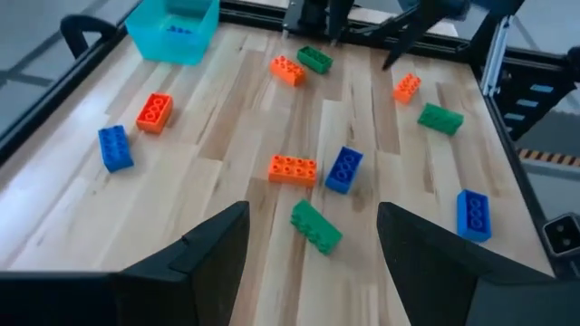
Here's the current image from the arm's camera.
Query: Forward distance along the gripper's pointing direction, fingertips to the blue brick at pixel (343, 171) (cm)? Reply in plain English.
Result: It's 27.6 cm.
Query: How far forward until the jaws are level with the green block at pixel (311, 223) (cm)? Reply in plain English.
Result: That'd be 20.3 cm.
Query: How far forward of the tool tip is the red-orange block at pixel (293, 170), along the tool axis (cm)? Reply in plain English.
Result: 27.4 cm in the pointing direction.
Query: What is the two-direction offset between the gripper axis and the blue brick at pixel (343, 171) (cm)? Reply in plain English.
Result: The sideways and vertical offset from the gripper's axis to the blue brick at pixel (343, 171) is 5.8 cm to the right and 8.8 cm down.
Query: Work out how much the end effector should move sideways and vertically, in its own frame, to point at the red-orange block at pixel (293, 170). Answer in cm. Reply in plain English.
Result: It's 0.9 cm to the left and 8.6 cm down in the gripper's frame.
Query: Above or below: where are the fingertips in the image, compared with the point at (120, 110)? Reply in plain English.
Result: The fingertips appear below the point at (120, 110) in the image.
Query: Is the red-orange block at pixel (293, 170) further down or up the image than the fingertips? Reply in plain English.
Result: In the image, the red-orange block at pixel (293, 170) appears further up.
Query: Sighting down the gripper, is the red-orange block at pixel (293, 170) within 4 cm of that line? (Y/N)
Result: N.
